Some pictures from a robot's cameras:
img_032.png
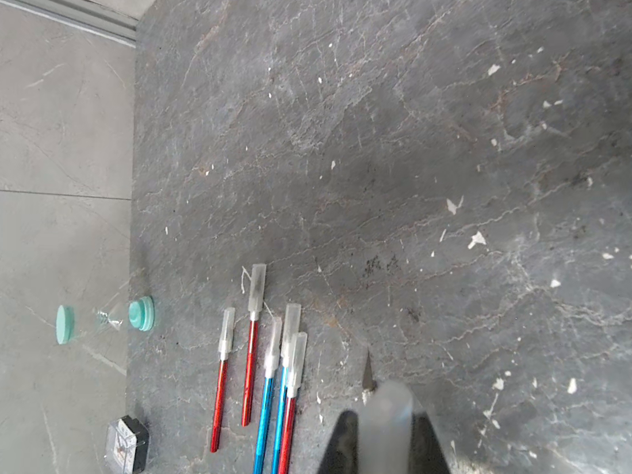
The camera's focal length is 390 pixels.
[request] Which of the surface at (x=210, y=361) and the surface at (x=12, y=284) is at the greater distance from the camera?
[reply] I think the surface at (x=12, y=284).
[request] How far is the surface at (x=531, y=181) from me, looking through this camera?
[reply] Maybe 7.2 inches.
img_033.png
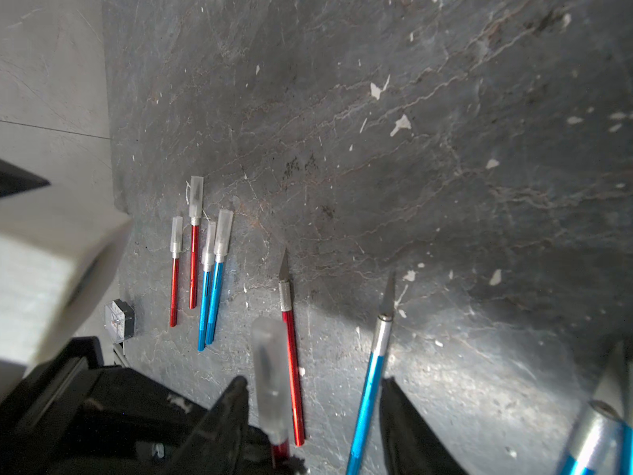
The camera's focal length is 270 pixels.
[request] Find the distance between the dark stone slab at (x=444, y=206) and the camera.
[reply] Depth: 5.0 inches.
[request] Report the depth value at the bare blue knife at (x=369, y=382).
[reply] It's about 6.1 inches away.
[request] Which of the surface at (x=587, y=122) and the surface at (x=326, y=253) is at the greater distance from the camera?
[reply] The surface at (x=326, y=253) is the more distant one.
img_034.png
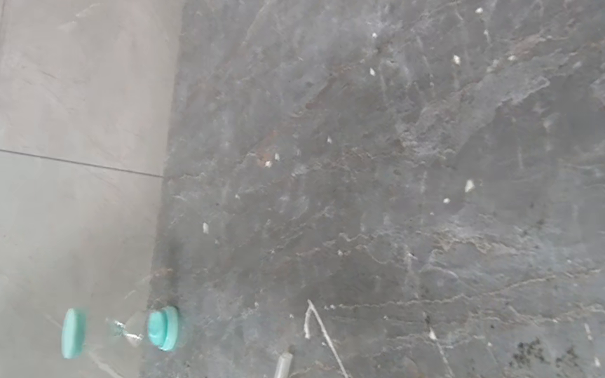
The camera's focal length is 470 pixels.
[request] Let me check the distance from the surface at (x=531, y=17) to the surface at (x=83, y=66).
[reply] They're about 23.5 inches apart.
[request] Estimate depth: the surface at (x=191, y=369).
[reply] Approximately 19.5 inches.
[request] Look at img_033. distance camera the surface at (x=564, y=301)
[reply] That's 4.0 inches.
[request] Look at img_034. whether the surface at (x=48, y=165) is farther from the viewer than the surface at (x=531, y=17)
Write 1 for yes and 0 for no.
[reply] 1
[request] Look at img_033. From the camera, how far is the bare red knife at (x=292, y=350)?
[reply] 7.9 inches or so.
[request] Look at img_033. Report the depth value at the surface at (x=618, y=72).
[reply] Close to 3.5 inches.
